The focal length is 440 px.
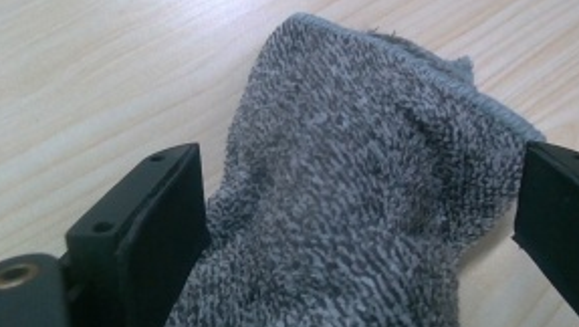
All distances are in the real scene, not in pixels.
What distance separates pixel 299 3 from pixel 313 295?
15.5 cm

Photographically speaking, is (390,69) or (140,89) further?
(140,89)

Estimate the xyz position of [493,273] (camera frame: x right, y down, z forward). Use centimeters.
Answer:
(6.7, 3.6, 14.0)

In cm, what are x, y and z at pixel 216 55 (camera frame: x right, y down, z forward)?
(-3.1, -4.7, 19.0)

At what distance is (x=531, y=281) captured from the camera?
0.138 metres

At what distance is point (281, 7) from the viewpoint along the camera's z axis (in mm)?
201

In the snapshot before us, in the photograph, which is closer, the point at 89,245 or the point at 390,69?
the point at 89,245

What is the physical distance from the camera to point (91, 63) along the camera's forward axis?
191 mm

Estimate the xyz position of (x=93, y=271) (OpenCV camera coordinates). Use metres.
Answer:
(-0.029, 0.016, 0.067)

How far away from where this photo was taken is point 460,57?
182 mm

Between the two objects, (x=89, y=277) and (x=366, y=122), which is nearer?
(x=89, y=277)

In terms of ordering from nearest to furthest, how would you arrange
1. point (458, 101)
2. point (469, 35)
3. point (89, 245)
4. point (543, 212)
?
point (89, 245) < point (543, 212) < point (458, 101) < point (469, 35)

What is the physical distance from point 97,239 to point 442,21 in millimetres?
176

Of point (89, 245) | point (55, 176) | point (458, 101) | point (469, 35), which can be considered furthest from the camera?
point (469, 35)

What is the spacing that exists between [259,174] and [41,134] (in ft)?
0.340

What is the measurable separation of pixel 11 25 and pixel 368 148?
0.189 metres

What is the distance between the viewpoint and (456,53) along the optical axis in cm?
18.3

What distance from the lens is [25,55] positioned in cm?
19.5

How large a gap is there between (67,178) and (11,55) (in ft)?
0.237

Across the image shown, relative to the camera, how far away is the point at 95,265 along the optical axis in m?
0.067

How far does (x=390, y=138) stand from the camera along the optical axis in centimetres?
10.0

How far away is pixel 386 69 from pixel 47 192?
128 millimetres

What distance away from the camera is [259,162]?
0.412 feet
